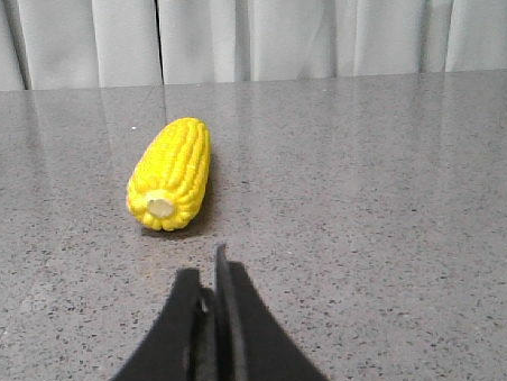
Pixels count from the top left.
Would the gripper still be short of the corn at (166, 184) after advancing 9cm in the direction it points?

yes

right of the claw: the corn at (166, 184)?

no

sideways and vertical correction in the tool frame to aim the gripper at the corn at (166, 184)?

2.7cm left, then 6.8cm down

